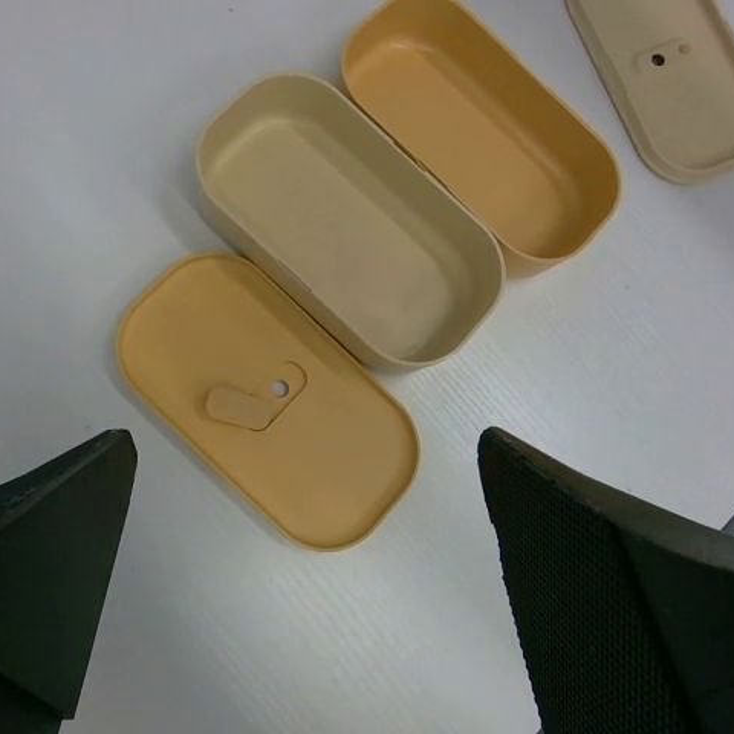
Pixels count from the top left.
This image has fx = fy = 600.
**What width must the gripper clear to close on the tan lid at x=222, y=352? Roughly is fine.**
4 in

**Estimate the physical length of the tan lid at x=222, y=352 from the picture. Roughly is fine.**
7 in

